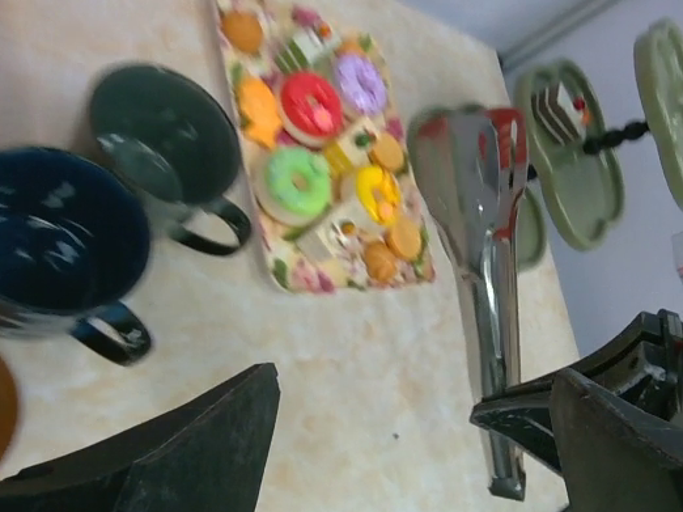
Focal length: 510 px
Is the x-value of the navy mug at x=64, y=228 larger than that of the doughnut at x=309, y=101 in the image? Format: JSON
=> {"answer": "no"}
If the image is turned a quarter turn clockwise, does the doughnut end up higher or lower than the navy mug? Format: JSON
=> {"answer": "lower"}
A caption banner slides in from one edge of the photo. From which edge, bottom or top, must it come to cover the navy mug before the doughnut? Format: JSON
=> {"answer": "bottom"}
